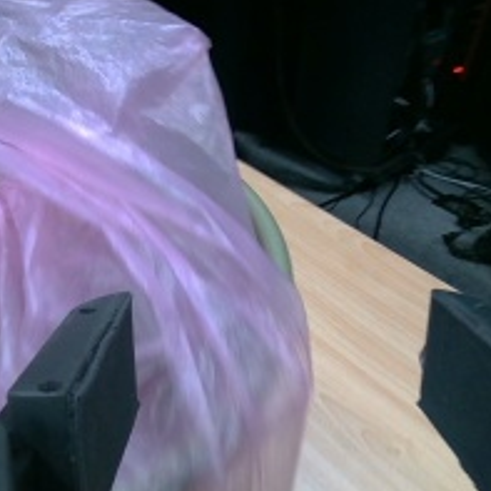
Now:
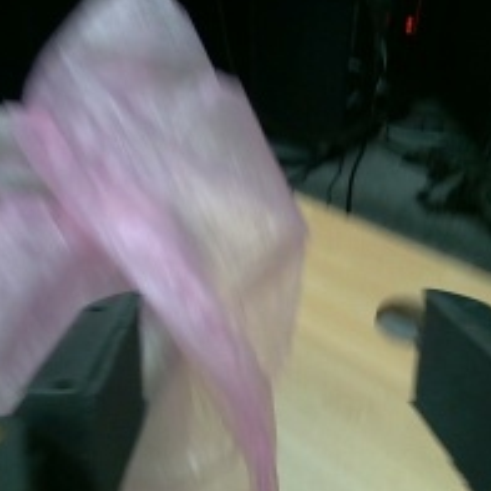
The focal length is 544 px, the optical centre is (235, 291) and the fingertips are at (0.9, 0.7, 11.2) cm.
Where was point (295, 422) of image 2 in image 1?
[329, 450]
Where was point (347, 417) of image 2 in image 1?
[387, 455]
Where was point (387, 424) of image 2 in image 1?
[425, 467]
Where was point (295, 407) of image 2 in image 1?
[329, 434]
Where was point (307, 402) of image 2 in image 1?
[344, 432]
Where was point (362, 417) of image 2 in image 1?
[402, 457]
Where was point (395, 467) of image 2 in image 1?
out of view
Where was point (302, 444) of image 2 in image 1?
[338, 474]
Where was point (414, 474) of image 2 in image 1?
out of view
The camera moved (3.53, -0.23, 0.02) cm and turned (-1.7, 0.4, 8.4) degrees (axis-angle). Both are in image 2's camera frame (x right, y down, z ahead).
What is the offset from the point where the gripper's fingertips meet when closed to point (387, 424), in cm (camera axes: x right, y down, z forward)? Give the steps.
In image 1: (425, 467)
Lens distortion: small
With the camera's turn undone = (425, 467) rotated by (1.7, -0.4, -8.4) degrees = (441, 420)
Disparity in x = 441 - 387 = 54 px
Pixels from centre = 441 - 235 = 206 px
Depth = (focal length · move right - pixels from centre · move ahead) / disparity = (544 · 3.53 - 206 · 0.02) / 54 = (1920.32 - 4.12) / 54 = 1916.2 / 54 = 35.5 cm
Right of the camera = (x - centre x) · depth / focal length = (387 - 235) · 35.5 / 544 = 9.9 cm
Down from the camera = (y - centre y) · depth / focal length = (424 - 291) · 35.5 / 544 = 8.7 cm
From the fingertips = (right, down, depth) - fingertips = (9.9, 8.7, 35.5) - (0.9, 0.7, 11.2) = (9.0, 8.0, 24.3) cm
Between the fingers? no
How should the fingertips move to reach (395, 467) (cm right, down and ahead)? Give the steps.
In image 1: out of view, so can't triangulate
Depth by eye ≈ 32.7 cm
Right of the camera = (x - centre x) · depth / focal length = (395 - 235) · 32.7 / 544 = 9.6 cm
Down from the camera = (y - centre y) · depth / focal length = (467 - 291) · 32.7 / 544 = 10.6 cm
From the fingertips = (right, down, depth) - fingertips = (9.6, 10.6, 32.7) - (0.9, 0.7, 11.2) = (8.7, 9.9, 21.5) cm
Between the fingers? no
